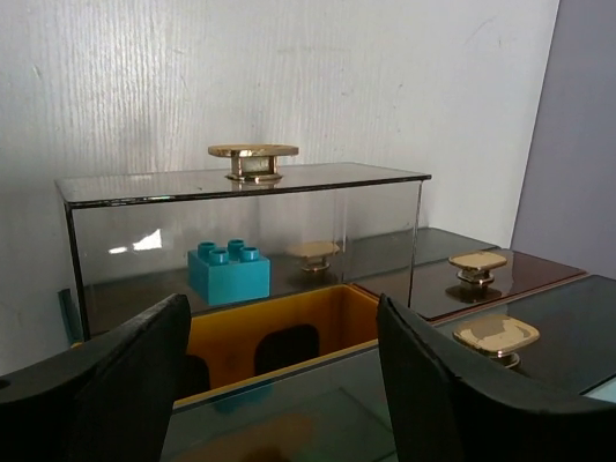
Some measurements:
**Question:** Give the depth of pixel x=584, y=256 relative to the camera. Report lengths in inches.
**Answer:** 18.3

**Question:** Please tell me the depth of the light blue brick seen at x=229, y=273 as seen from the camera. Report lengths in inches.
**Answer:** 8.3

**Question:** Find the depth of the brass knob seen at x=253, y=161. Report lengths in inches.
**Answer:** 7.8

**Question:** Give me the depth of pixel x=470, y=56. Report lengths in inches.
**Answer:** 16.8

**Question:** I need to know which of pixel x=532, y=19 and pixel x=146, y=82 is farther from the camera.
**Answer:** pixel x=532, y=19

